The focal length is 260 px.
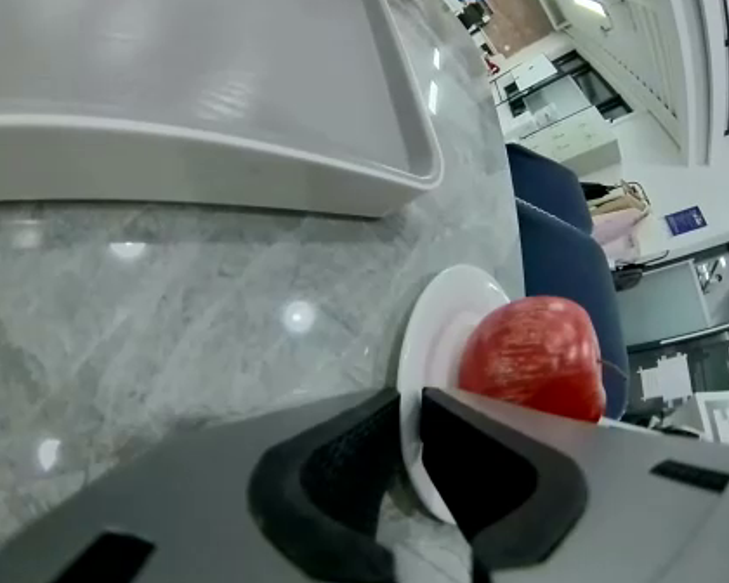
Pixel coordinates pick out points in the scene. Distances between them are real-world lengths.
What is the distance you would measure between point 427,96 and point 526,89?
6420mm

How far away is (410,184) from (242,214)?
0.07m

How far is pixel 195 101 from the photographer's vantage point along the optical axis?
7.3 centimetres

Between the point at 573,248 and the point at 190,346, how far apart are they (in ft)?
1.45

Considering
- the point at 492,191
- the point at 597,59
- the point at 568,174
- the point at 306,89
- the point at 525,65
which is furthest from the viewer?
the point at 525,65

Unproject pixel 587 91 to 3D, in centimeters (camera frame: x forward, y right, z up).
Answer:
(311.6, 425.8, 393.8)

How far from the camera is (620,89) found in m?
2.50

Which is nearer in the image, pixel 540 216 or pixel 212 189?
pixel 212 189

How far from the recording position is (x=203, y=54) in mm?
74

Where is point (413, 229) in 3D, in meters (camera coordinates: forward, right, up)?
(0.151, 0.029, 0.037)

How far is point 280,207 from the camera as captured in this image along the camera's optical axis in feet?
0.31

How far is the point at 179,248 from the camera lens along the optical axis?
0.08 meters

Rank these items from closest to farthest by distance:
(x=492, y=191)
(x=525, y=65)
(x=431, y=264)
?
(x=431, y=264)
(x=492, y=191)
(x=525, y=65)

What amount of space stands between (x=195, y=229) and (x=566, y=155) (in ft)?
14.06

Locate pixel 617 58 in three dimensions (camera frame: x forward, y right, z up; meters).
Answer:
(2.169, 4.214, 4.034)

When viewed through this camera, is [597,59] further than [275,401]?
Yes

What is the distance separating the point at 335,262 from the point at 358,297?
0.02 metres

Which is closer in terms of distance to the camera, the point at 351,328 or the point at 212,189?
the point at 212,189

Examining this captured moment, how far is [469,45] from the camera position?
45.7 cm

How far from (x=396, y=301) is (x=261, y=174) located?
3.37 inches

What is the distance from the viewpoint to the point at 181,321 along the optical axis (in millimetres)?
73

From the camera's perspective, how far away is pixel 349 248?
119 millimetres

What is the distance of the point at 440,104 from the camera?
0.724 ft
